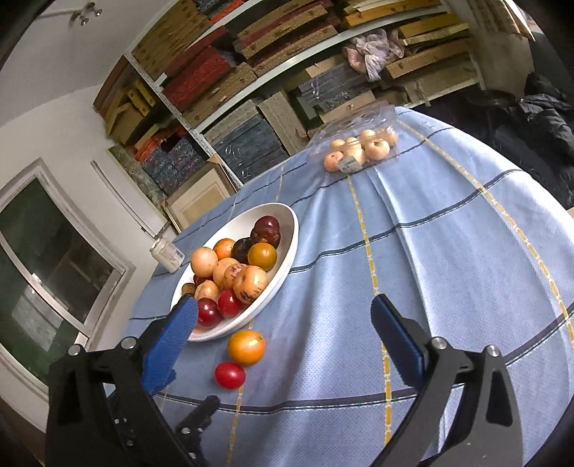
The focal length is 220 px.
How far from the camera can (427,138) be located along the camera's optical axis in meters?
0.282

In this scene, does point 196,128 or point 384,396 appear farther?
point 196,128

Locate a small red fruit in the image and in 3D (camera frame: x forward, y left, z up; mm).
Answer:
[230,374], at (182, 52, -136)

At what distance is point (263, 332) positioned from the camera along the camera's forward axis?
22.9 cm

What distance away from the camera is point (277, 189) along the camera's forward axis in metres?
0.492

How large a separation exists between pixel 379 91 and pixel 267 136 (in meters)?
0.735

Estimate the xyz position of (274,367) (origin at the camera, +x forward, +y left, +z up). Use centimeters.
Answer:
(18.8, 0.8, -12.7)

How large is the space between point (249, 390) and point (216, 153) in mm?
1373

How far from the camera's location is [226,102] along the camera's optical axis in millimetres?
1085

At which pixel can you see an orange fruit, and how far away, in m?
[246, 347], 0.188 m

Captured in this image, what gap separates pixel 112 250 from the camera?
1.178 meters

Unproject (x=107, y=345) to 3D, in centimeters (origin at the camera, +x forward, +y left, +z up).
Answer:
(85.8, 102.2, -63.3)

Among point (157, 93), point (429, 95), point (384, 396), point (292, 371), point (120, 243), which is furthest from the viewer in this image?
point (120, 243)

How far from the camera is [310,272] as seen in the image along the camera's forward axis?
0.827ft

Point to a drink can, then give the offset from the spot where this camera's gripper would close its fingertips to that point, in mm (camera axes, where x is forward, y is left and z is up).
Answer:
(167, 254), offset (381, 298, -10)

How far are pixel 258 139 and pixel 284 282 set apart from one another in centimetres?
120.1

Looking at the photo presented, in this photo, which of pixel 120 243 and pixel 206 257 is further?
pixel 120 243

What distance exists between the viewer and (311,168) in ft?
1.514

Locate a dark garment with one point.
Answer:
[531,119]

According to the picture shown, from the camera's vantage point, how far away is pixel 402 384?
11.4 cm

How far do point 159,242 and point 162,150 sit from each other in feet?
4.124
